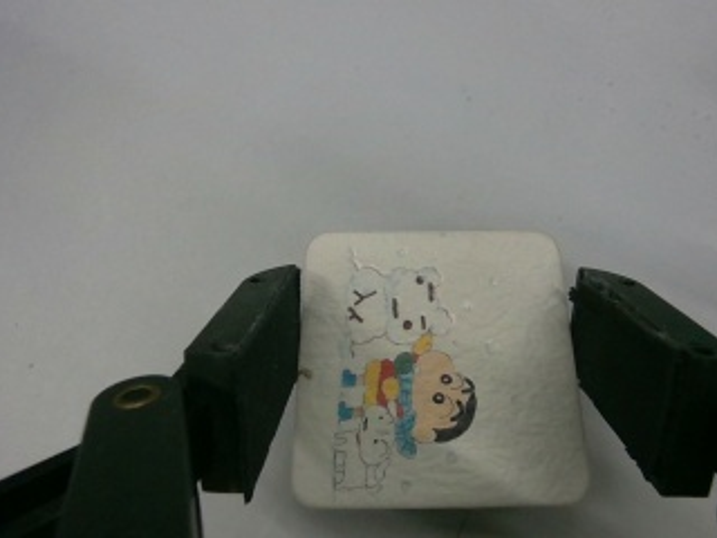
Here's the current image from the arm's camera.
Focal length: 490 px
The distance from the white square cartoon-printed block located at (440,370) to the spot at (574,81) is 4.8 in.
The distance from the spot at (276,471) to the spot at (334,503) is 0.9 in.
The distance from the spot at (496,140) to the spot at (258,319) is 4.2 in.
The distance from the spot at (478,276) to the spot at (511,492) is 1.5 in.
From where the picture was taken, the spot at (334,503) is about 3.1 in away.
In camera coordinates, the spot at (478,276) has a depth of 3.5 in.
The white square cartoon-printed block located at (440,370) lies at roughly 3.3 in from the camera.
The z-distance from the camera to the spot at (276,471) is 3.9 in.
